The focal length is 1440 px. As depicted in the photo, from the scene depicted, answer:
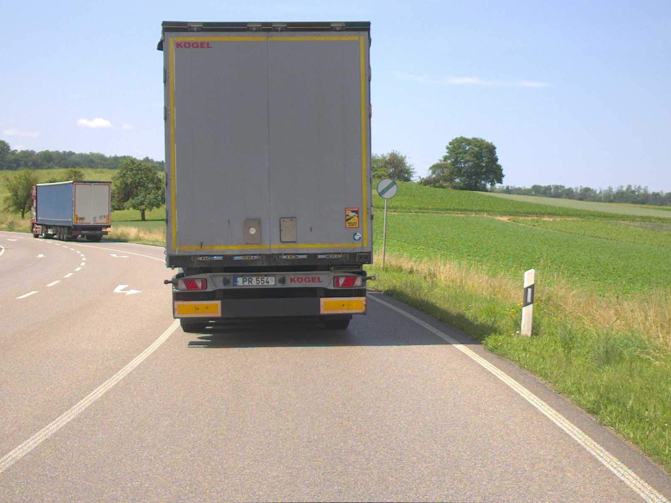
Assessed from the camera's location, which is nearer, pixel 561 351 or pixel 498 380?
pixel 498 380

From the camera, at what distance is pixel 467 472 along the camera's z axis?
899 cm

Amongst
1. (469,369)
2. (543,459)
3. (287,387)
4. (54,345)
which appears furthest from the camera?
(54,345)

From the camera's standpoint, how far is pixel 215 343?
18246 millimetres

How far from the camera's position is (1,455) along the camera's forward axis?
374 inches

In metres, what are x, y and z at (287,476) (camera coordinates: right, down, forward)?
(-0.29, 1.37, 8.84)

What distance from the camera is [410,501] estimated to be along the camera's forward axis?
808cm

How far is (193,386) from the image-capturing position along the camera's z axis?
13735 millimetres

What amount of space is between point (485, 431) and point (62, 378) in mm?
5293

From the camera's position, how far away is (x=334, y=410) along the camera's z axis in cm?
1195

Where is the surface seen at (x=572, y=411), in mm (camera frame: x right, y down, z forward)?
(1961, 1319, 11890)

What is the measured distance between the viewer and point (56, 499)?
26.7 ft

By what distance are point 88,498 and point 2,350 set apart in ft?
32.3

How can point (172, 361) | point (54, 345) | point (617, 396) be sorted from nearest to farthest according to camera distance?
point (617, 396) < point (172, 361) < point (54, 345)

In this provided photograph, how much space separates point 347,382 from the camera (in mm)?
13898

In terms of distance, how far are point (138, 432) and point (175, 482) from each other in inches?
82.6

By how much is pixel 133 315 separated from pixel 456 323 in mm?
5766

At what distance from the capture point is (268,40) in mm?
17005

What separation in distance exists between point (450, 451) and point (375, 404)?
2493 mm

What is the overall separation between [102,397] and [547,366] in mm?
4758

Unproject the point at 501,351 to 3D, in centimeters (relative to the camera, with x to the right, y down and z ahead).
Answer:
(196, 118, 1697)

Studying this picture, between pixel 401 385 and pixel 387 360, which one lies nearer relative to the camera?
pixel 401 385

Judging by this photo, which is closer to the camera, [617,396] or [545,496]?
[545,496]
